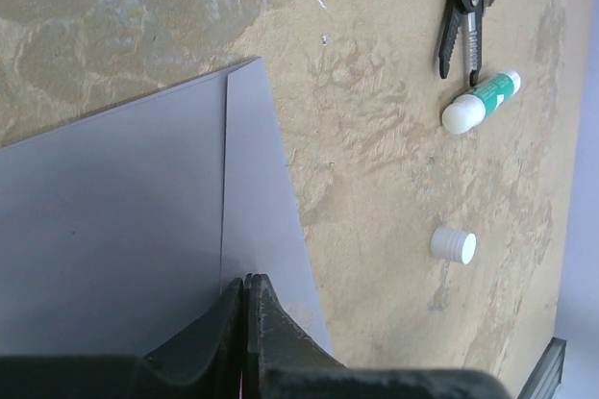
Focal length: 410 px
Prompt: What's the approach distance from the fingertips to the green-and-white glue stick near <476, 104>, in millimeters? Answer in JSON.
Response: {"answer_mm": 120}

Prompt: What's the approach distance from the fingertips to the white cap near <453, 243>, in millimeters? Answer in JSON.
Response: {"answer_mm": 71}

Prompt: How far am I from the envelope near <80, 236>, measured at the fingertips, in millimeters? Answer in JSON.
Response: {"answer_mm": 61}

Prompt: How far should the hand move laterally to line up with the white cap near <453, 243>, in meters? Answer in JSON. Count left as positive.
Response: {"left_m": -0.118}

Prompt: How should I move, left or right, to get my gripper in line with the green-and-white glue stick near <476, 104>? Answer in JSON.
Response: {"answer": "right"}

